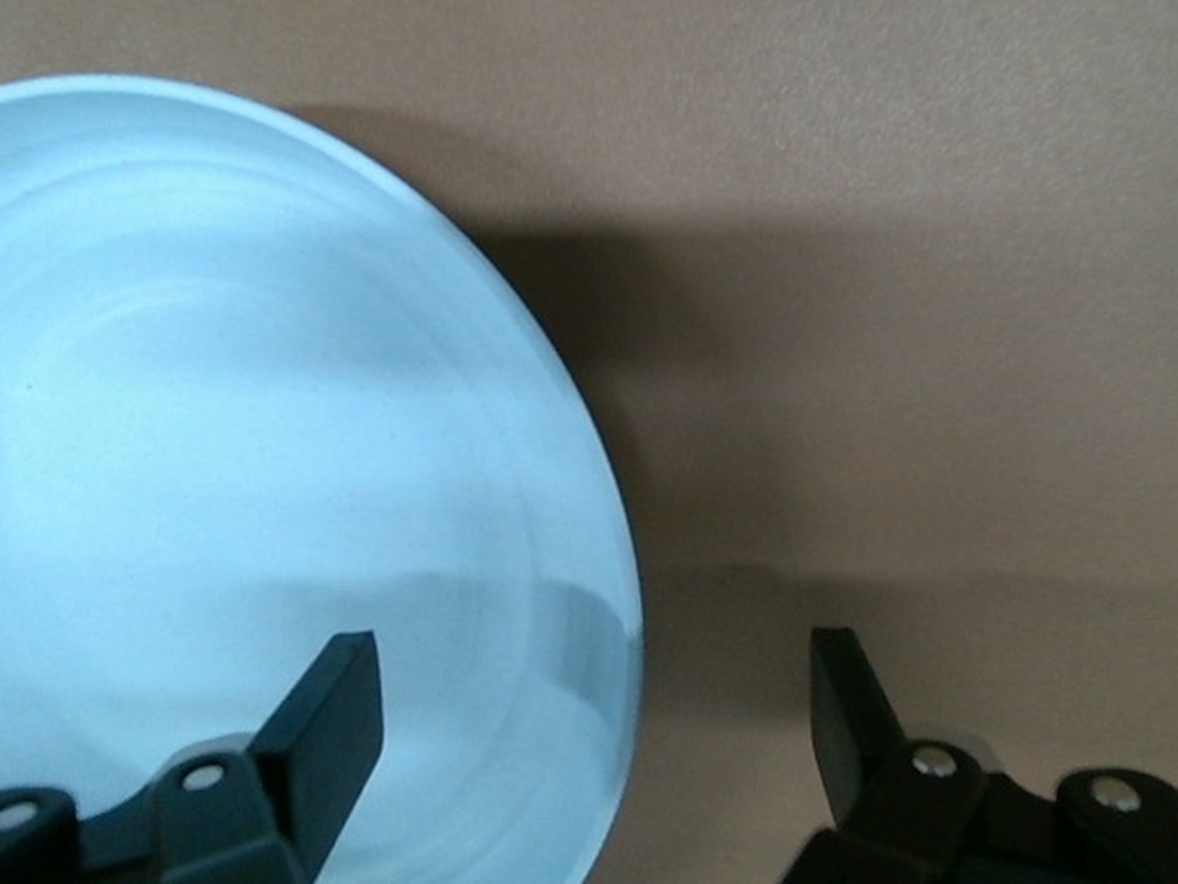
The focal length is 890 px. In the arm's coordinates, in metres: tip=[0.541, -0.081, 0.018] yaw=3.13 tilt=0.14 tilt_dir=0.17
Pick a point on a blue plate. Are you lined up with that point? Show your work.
Blue plate: pixel (246, 414)
Going straight down, the gripper lands at: (603, 639)
Gap right in the picture ≈ -0.080 m
Gap up in the picture ≈ 0.039 m
Picture right, in the arm's axes = (cos(yaw), sin(yaw)) = (cos(3.13), sin(3.13)) = (-1.000, 0.012)
Picture up, in the arm's axes = (-sin(yaw), cos(yaw)) = (-0.012, -1.000)
Move = gap right × picture right + gap up × picture up = -0.080 × (-1.000, 0.012) + 0.039 × (-0.012, -1.000) = (0.080, -0.040) m
Target = tip + move = (0.541, -0.081) + (0.080, -0.040) = (0.621, -0.121) m
Length of the move = √(0.080² + (-0.040)²) = 0.089 m
Lined up (within 0.02 m)? 0.089 ≥ 0.02, so no
